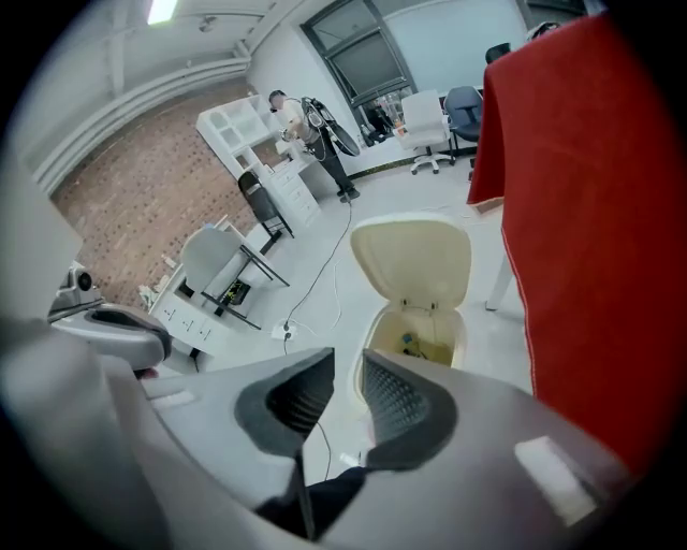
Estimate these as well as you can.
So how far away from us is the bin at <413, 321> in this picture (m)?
0.381 m
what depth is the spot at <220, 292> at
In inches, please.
38.6 in
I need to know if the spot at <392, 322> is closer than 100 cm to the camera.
yes
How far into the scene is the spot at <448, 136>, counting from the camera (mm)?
1213 mm
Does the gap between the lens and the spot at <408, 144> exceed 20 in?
yes
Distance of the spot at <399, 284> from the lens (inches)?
12.2 in
